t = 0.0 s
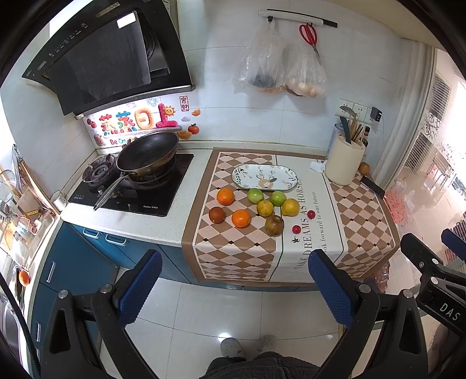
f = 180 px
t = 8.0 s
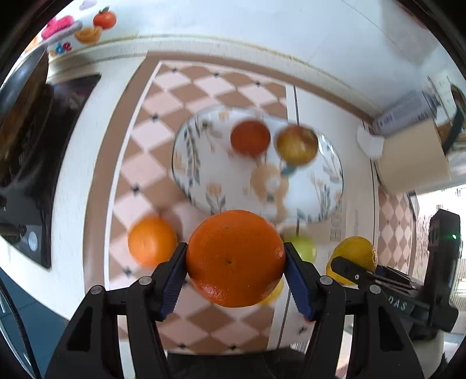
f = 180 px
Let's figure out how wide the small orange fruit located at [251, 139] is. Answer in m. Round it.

Approximately 0.05 m

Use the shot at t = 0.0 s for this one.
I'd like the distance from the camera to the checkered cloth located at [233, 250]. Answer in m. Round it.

Approximately 0.55 m

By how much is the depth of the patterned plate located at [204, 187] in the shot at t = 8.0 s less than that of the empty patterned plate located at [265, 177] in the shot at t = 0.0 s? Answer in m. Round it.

0.51 m

